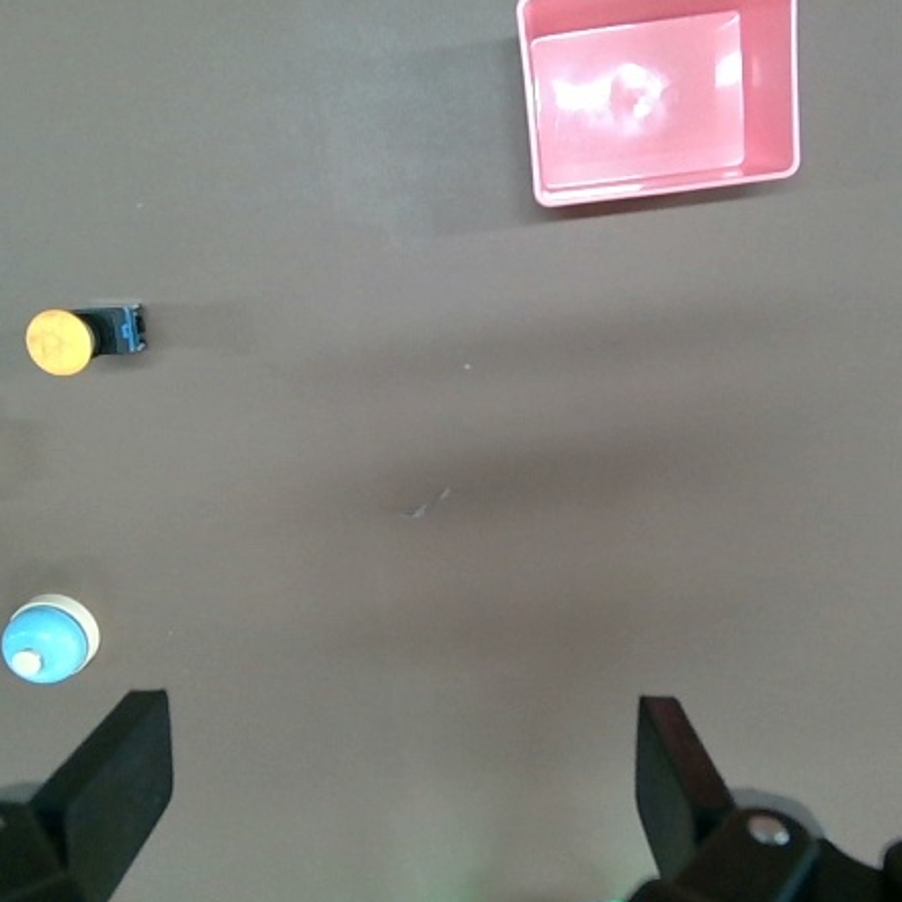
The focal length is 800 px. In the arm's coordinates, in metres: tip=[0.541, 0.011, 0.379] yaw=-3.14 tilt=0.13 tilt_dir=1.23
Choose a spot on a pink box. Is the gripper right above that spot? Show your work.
Pink box: pixel (657, 76)
Going straight down, the gripper lands at: (468, 379)
Gap right in the picture ~ 0.116 m
Gap up in the picture ~ 0.189 m
Picture right, in the arm's axes = (cos(yaw), sin(yaw)) = (cos(-3.14), sin(-3.14)) = (-1.000, -0.002)
Picture up, in the arm's axes = (-sin(yaw), cos(yaw)) = (0.002, -1.000)
Move = gap right * picture right + gap up * picture up = 0.116 * (-1.000, -0.002) + 0.189 * (0.002, -1.000) = (-0.116, -0.189) m
Goal = tip + move = (0.541, 0.011) + (-0.116, -0.189) = (0.425, -0.178) m
Length of the move = sqrt((-0.116)**2 + (-0.189)**2) = 0.222 m
Lined up (within 0.02 m)? 0.222 >= 0.02, so no
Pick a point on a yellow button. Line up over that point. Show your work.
Yellow button: pixel (60, 341)
Going straight down, the gripper lands at: (468, 379)
Gap right in the picture ~ -0.235 m
Gap up in the picture ~ 0.037 m
Picture right, in the arm's axes = (cos(yaw), sin(yaw)) = (cos(-3.14), sin(-3.14)) = (-1.000, -0.002)
Picture up, in the arm's axes = (-sin(yaw), cos(yaw)) = (0.002, -1.000)
Move = gap right * picture right + gap up * picture up = -0.235 * (-1.000, -0.002) + 0.037 * (0.002, -1.000) = (0.235, -0.037) m
Goal = tip + move = (0.541, 0.011) + (0.235, -0.037) = (0.776, -0.026) m
Length of the move = sqrt(0.235**2 + (-0.037)**2) = 0.238 m
Lined up already (within 0.02 m)? 0.238 >= 0.02, so no
